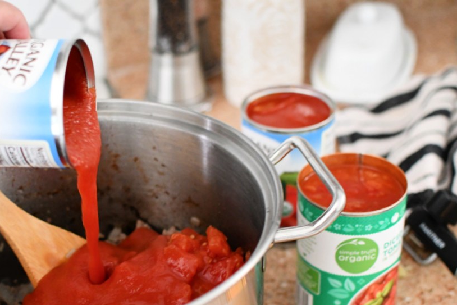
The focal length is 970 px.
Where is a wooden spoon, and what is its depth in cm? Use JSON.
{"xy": [16, 223], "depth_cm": 69.3}
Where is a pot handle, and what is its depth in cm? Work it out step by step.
Position in the image: (326, 181)
Edge pixels: (304, 140), (315, 234)
Apparent span = sqrt((315 - 304)^2 + (234 - 140)^2) = 95 px
Actual span ≈ 5.7 cm
Depth = focal length * actual span / apparent span = 970 * 5.7 / 95 = 58.2 cm
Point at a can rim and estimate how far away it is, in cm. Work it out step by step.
Position in the image: (360, 160)
Edge pixels: (298, 173), (406, 180)
Apparent span = sqrt((406 - 298)^2 + (180 - 173)^2) = 108 px
Actual span ≈ 7.5 cm
Depth = focal length * actual span / apparent span = 970 * 7.5 / 108 = 67.4 cm
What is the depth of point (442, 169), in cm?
79.7
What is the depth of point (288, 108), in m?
0.762
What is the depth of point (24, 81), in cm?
56.4
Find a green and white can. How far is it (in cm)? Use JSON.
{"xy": [351, 259], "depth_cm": 63.8}
